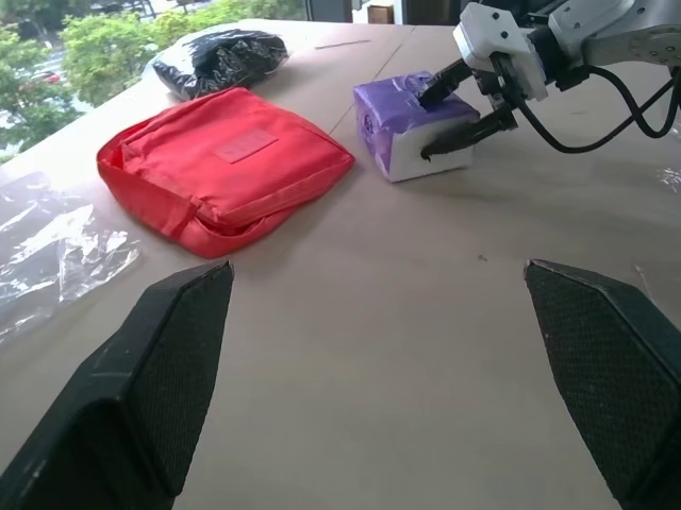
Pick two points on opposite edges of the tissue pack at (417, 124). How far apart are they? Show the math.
True span ~ 12.8 cm
Opposite edges: (358, 137), (478, 111)
Apparent span = sqrt((478 - 358)**2 + (137 - 111)**2) = 123 px
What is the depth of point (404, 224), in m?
0.371
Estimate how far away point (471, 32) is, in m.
0.312
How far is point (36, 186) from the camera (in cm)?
48.2
